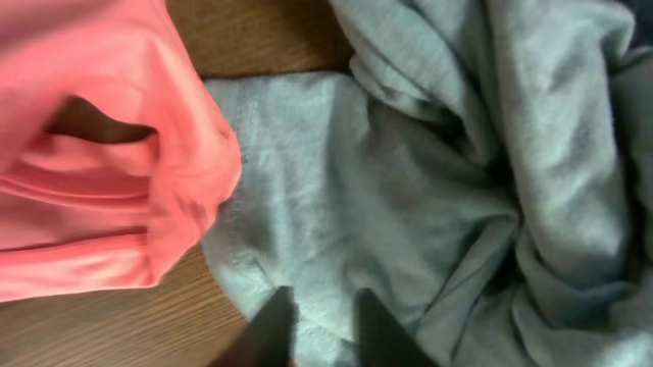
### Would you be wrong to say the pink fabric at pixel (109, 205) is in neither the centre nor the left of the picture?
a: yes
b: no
a: yes

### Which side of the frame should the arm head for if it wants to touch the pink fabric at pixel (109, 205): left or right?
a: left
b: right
a: left

